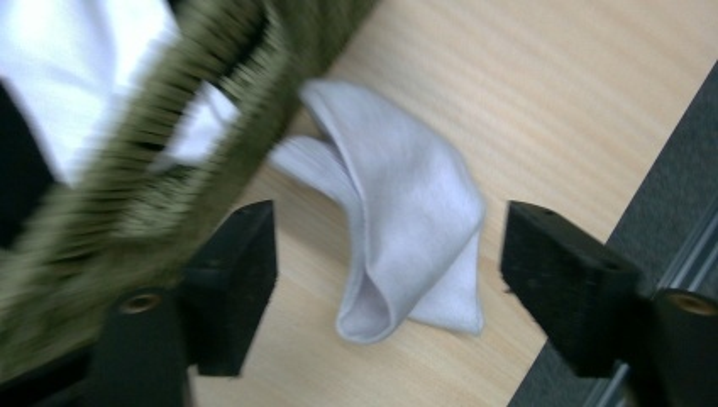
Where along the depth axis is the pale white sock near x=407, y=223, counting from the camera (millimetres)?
about 177 millimetres
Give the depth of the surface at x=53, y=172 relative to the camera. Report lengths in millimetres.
about 177 millimetres
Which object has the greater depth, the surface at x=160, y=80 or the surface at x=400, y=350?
the surface at x=400, y=350
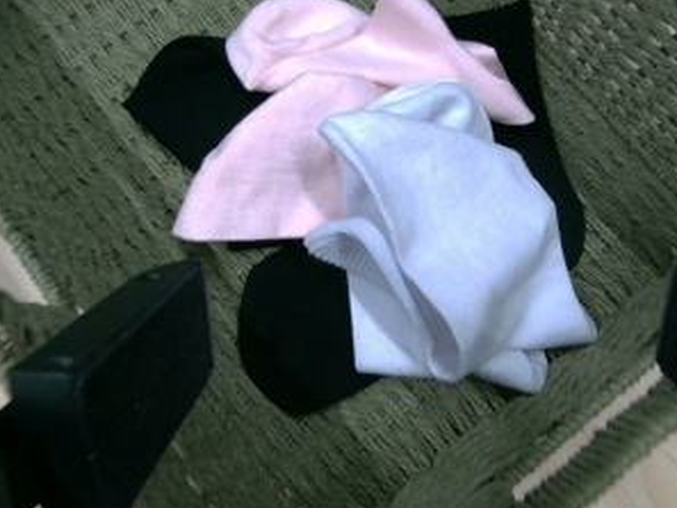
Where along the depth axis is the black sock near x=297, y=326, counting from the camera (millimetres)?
about 244 millimetres
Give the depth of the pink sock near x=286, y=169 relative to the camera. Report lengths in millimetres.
about 234 millimetres
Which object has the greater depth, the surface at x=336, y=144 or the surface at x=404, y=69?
the surface at x=404, y=69
